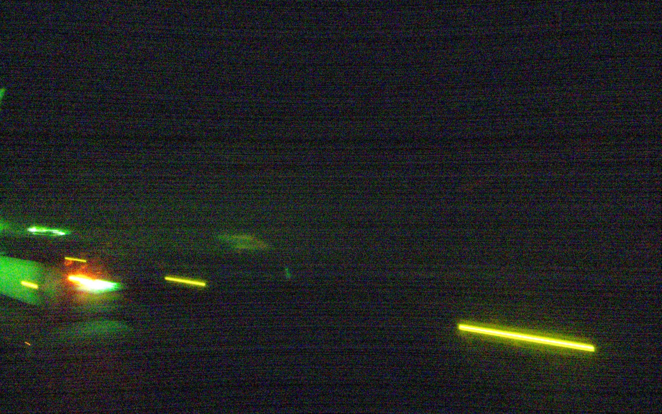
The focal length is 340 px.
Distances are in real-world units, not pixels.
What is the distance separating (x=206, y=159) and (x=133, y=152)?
1243 mm

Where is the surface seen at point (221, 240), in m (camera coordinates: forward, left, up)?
(3.03, 0.99, -0.24)

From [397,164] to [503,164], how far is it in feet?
1.98

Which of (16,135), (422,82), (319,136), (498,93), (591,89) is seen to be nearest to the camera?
(591,89)

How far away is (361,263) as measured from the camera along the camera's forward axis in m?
2.30

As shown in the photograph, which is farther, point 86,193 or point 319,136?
point 86,193

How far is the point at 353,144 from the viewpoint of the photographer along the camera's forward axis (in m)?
2.31

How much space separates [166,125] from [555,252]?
347cm

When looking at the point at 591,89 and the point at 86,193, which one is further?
the point at 86,193

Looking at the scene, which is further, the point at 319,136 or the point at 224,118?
the point at 224,118

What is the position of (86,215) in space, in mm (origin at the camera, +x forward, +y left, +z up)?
(4380, 3173, -27)

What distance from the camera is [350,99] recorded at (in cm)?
240

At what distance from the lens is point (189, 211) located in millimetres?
3246

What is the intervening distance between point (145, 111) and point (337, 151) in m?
2.49

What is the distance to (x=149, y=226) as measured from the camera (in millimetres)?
3626

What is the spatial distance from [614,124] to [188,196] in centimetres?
320

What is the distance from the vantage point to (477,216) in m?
1.93

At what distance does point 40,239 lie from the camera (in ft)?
17.0

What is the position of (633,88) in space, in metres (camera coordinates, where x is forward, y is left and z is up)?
(1.59, -1.42, 0.56)

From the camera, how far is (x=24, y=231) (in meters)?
5.44

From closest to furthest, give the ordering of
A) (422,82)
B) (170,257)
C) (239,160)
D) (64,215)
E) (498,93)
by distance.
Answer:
(498,93)
(422,82)
(239,160)
(170,257)
(64,215)

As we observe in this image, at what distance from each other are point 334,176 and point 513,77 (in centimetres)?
121

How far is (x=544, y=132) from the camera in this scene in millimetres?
1757
